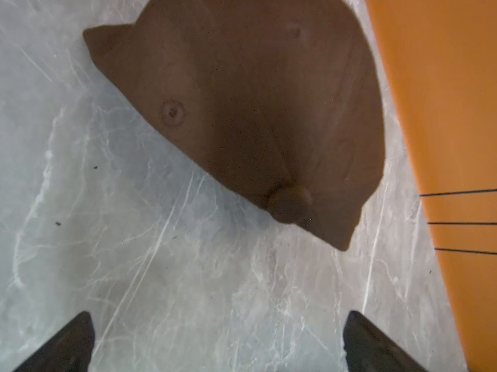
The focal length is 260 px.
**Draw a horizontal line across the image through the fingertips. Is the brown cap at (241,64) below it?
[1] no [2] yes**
1

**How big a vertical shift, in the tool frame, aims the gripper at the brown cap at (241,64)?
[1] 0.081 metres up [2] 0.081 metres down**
1

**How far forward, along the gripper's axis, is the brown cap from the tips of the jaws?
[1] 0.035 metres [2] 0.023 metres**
1

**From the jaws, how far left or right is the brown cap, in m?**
0.007 metres right

